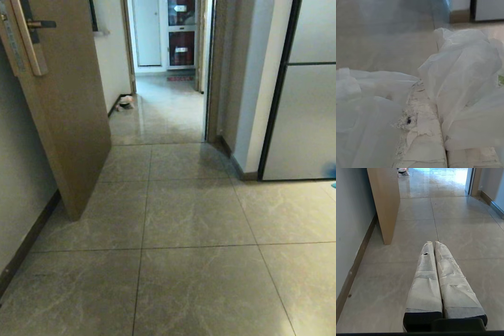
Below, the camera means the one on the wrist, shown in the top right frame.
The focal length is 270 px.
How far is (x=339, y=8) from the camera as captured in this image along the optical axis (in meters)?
1.74

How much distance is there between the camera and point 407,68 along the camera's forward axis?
123.4cm

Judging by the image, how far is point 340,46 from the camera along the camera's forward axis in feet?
4.60

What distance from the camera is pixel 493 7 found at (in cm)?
143.3

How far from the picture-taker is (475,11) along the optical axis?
4.755 feet

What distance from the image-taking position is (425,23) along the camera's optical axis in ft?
5.01

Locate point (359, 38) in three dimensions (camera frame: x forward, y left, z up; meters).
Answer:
(1.448, 0.322, 0.234)

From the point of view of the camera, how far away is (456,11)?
1.48 meters

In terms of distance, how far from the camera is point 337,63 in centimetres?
128.5

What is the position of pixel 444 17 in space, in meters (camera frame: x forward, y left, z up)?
(1.572, -0.133, 0.374)

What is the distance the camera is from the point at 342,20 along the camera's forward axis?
1608 mm
